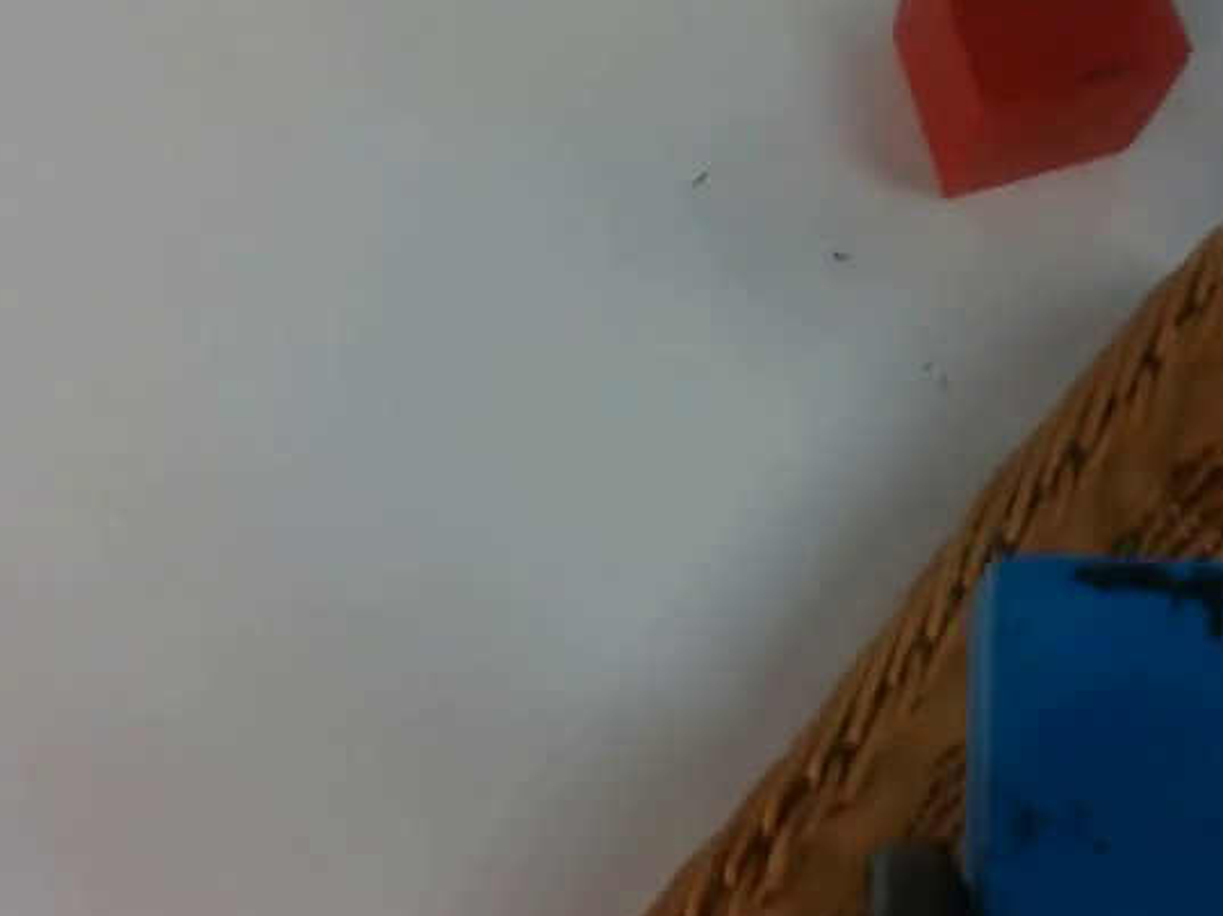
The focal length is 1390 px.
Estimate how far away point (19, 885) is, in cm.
32.9
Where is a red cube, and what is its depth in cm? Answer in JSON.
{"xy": [1037, 76], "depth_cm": 30.5}
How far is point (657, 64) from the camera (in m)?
0.360
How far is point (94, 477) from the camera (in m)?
0.344
